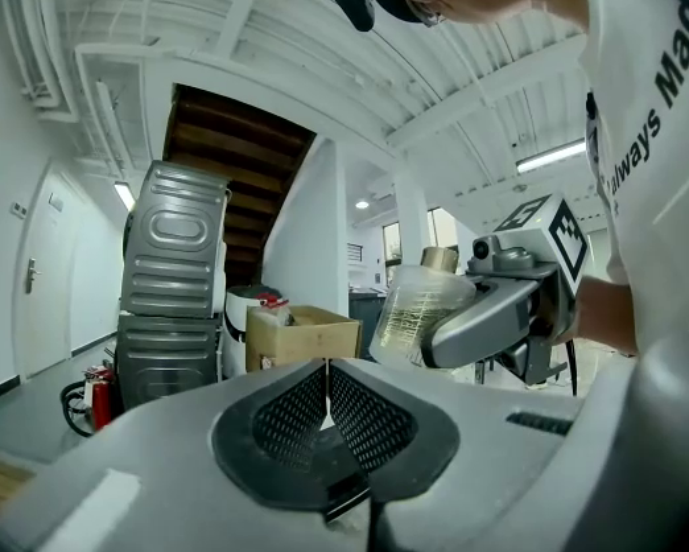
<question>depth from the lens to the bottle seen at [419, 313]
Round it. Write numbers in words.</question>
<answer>thirteen centimetres</answer>
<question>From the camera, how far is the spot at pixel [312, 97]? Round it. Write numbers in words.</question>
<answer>one hundred eighteen centimetres</answer>
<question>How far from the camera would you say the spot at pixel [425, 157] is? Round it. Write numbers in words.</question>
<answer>two hundred seventeen centimetres</answer>
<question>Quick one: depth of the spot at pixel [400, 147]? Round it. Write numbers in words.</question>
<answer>one hundred seventy-nine centimetres</answer>
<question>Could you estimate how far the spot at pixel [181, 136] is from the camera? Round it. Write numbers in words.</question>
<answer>one hundred eleven centimetres</answer>
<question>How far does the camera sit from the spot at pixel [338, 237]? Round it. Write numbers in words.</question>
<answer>one hundred forty-nine centimetres</answer>
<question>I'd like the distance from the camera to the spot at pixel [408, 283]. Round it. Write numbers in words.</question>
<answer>fourteen centimetres</answer>
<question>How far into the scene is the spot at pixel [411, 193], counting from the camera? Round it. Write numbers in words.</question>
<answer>one hundred ninety-eight centimetres</answer>
